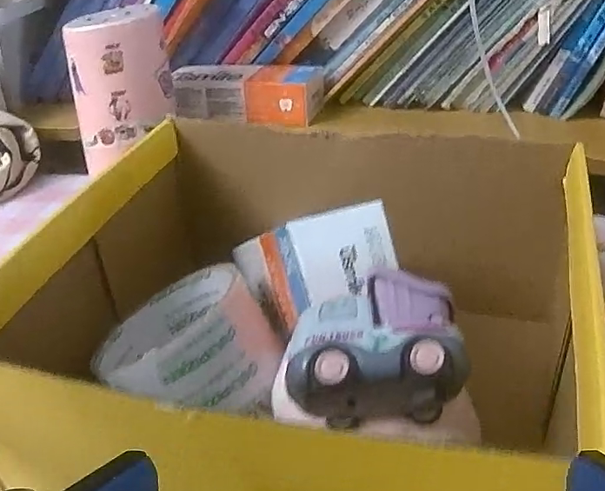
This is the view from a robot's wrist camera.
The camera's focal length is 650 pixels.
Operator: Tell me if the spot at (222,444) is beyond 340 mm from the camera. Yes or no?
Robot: No
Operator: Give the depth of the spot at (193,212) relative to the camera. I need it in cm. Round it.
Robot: 41 cm
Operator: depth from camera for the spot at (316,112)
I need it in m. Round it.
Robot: 0.58 m
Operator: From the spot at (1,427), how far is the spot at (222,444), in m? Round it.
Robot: 0.10 m
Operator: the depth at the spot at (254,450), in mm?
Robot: 179 mm
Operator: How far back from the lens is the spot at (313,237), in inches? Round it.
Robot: 10 in
